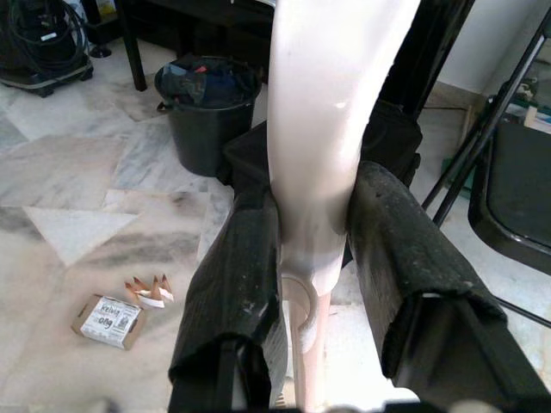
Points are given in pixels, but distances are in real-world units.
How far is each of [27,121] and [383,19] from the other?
1402 millimetres

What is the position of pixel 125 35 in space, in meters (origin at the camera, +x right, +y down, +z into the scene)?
(-0.519, -0.570, 1.193)

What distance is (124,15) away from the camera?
1.138 m

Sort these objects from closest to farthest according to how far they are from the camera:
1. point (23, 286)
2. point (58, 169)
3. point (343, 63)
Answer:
point (343, 63)
point (23, 286)
point (58, 169)

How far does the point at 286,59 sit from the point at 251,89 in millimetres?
919

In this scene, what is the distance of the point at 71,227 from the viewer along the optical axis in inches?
35.53

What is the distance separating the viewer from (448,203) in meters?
0.743

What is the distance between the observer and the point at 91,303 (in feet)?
2.415

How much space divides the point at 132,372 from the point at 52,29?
111.4 cm

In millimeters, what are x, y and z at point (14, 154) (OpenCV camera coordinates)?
(-795, -144, 1054)

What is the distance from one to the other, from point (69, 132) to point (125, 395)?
33.71 inches

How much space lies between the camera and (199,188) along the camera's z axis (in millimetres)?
1032

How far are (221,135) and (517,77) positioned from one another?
2.222 ft

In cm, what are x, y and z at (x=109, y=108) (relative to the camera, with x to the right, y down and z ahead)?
(-59.6, -33.2, 124.2)

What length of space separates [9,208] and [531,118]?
4.953 ft

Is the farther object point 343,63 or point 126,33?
point 126,33

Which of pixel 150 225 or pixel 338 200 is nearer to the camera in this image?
pixel 338 200

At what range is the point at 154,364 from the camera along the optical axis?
0.706m

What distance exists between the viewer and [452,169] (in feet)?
2.873

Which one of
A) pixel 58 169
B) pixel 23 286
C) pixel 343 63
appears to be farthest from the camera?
pixel 58 169

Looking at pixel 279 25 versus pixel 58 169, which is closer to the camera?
pixel 279 25

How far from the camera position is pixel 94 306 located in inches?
28.72

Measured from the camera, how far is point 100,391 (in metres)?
0.667
